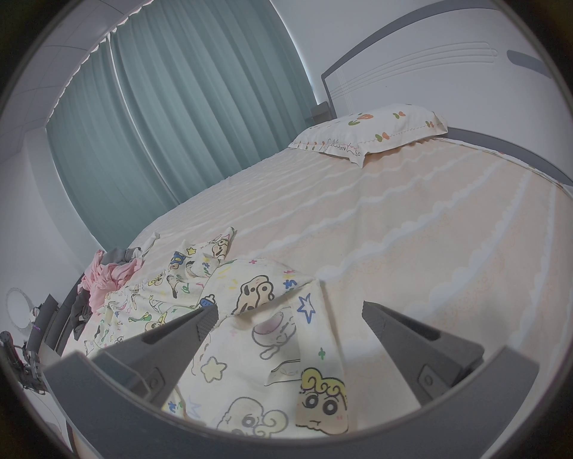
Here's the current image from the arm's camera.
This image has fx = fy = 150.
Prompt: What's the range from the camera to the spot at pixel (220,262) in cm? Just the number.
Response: 18.8

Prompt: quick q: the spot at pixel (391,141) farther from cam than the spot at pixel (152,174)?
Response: no

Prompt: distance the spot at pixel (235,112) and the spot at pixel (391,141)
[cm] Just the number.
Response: 131.8

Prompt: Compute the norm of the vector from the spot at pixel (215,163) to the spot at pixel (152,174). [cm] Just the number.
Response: 68.9

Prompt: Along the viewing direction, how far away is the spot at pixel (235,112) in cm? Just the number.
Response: 110.2

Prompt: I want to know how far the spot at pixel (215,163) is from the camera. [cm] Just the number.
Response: 129.2

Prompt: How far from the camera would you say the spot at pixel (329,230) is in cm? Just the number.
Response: 19.7

